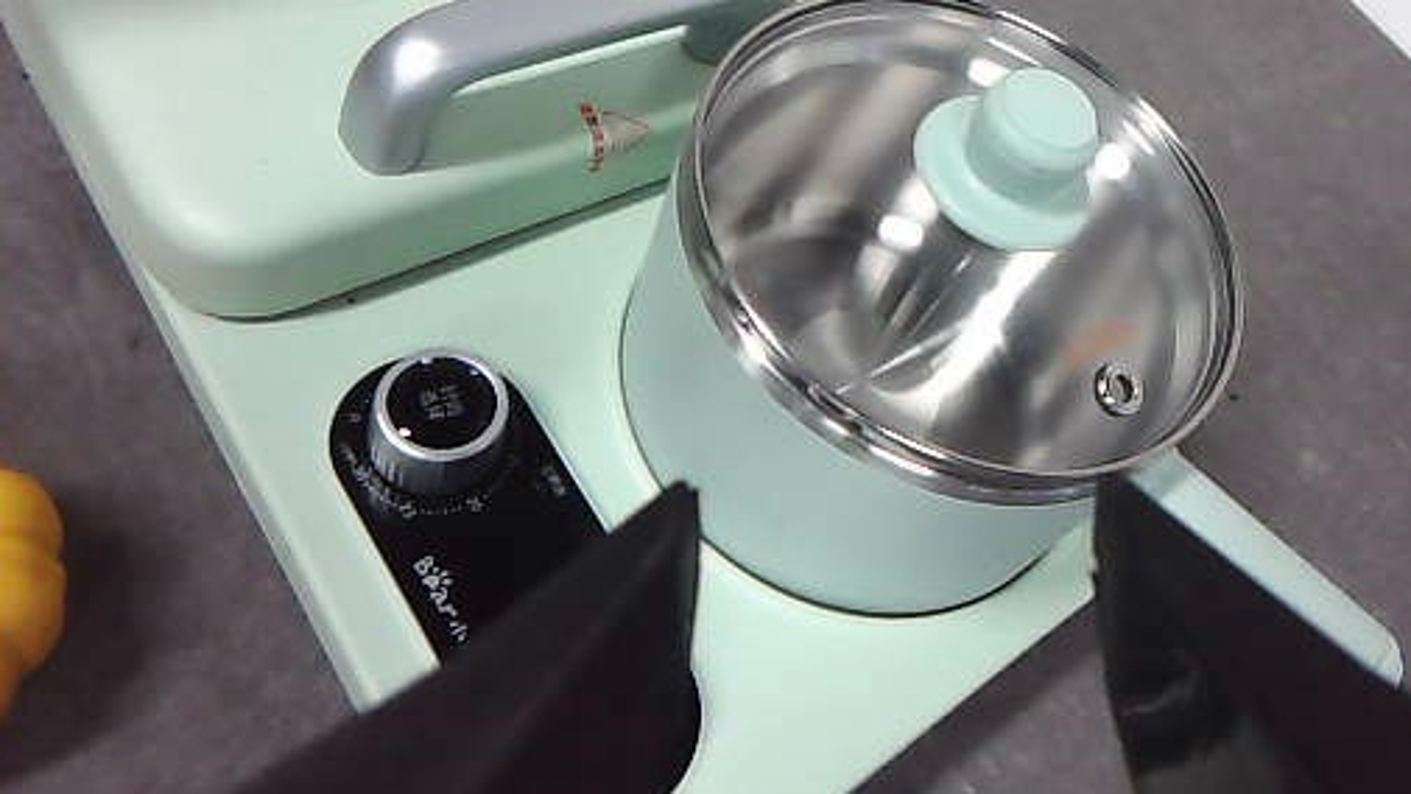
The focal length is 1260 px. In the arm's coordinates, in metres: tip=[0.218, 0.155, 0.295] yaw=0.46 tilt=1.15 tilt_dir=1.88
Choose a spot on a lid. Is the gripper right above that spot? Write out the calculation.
Lid: pixel (956, 239)
Spot straight below the gripper: below the picture
Gap right in the picture: about 0.057 m
Gap up in the picture: about 0.156 m
Picture right, in the arm's axes = (cos(yaw), sin(yaw)) = (cos(0.46), sin(0.46)) = (0.896, 0.444)
Picture up, in the arm's axes = (-sin(yaw), cos(yaw)) = (-0.444, 0.896)
Move = gap right * picture right + gap up * picture up = 0.057 * (0.896, 0.444) + 0.156 * (-0.444, 0.896) = (-0.018, 0.165) m
Goal = tip + move = (0.218, 0.155) + (-0.018, 0.165) = (0.200, 0.320) m
Distance to move = sqrt((-0.018)^2 + 0.165^2) = 0.166 m
Lined up (within 0.02 m)? 0.166 >= 0.02, so no
